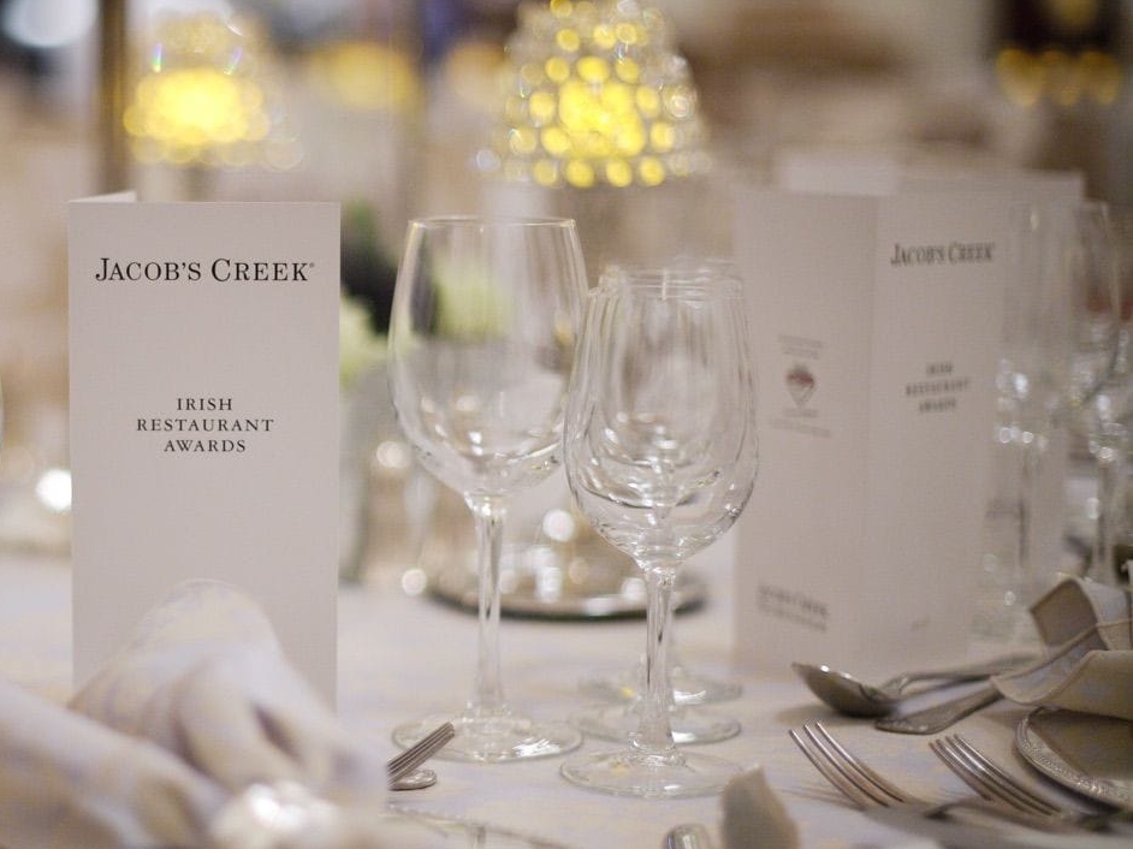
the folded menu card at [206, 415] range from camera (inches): 39.8
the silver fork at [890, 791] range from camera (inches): 36.6
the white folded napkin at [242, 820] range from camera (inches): 30.9
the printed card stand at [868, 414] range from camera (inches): 42.8
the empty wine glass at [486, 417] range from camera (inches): 41.1
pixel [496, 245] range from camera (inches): 41.0
